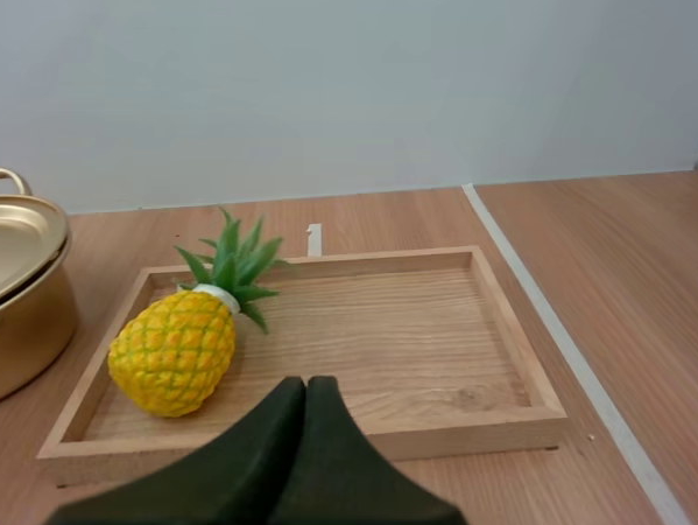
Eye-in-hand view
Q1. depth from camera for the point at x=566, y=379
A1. 10.5 inches

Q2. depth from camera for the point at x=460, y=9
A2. 15.5 inches

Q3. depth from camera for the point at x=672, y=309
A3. 12.3 inches

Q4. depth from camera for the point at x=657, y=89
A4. 17.6 inches

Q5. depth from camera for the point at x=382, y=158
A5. 18.4 inches

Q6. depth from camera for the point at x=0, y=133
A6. 17.0 inches

